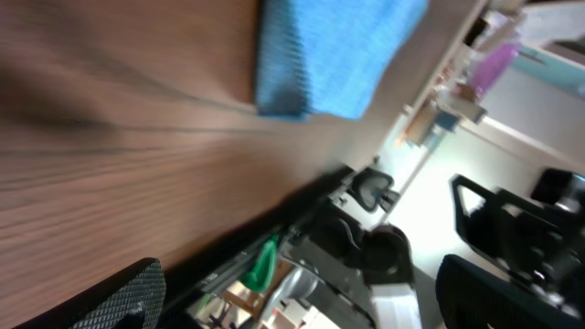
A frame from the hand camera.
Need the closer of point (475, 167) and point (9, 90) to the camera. point (9, 90)
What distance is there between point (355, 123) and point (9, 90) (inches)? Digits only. 15.4
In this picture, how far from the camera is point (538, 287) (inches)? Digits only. 10.9
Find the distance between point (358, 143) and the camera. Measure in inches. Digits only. 21.9
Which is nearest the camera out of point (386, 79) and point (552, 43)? point (386, 79)
